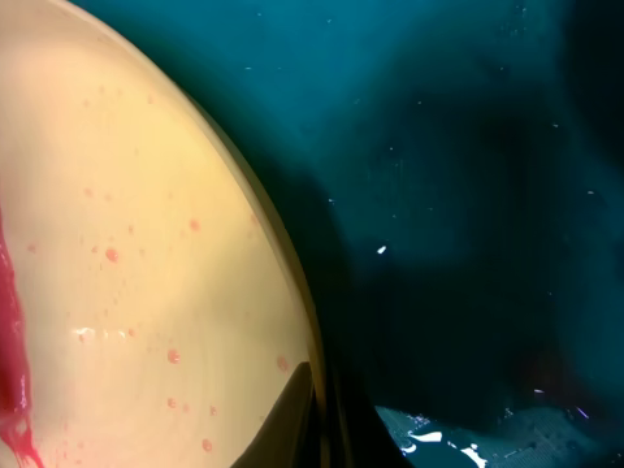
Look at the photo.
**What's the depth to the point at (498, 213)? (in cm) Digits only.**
8.1

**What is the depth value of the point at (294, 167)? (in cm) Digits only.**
9.4

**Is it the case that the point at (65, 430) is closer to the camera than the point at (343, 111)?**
no

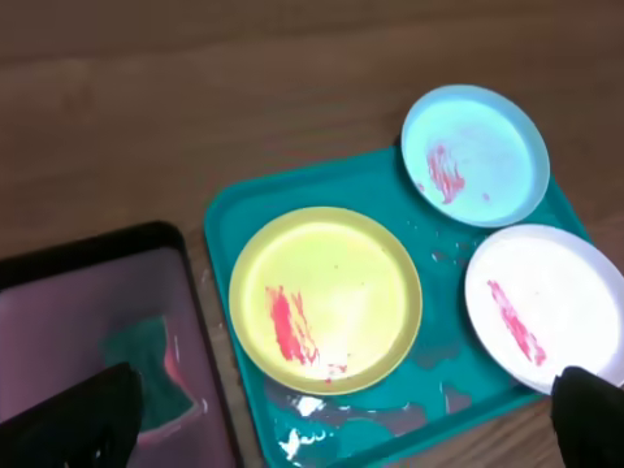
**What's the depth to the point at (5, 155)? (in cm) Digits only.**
46.8

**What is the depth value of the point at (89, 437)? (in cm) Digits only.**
8.0

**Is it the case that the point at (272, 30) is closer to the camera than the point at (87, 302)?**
no

